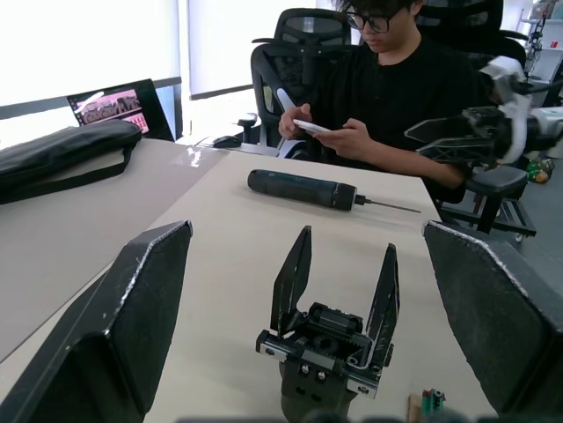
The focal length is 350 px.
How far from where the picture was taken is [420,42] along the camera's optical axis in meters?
0.865

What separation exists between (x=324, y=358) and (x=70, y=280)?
0.271m

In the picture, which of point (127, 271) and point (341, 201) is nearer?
point (127, 271)

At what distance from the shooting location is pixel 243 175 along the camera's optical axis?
0.624 m

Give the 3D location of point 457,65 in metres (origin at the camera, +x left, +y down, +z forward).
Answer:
(-0.431, -0.353, 0.843)

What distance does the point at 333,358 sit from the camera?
0.677 ft

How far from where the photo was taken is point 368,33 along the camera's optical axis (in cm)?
82.6

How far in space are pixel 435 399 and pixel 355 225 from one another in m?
0.273

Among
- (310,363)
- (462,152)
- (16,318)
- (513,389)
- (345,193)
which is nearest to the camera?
(513,389)

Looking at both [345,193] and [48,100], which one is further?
[48,100]

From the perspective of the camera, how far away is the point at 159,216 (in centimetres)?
47.0

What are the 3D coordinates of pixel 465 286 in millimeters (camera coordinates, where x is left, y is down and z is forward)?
(-43, 18, 80)

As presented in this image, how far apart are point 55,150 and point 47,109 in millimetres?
442

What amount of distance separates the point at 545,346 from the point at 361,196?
0.475m

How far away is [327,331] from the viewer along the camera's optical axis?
0.739ft

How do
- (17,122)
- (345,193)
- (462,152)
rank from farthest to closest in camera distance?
1. (17,122)
2. (345,193)
3. (462,152)

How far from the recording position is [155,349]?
7.4 cm

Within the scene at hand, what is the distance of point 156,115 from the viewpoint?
1.127m

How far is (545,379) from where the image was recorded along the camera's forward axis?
61 millimetres

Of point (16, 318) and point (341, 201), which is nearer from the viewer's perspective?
point (16, 318)

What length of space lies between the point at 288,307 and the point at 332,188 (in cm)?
34.3

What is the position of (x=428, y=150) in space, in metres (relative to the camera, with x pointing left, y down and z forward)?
(-0.183, -0.075, 0.431)

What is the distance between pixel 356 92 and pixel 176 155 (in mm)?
518
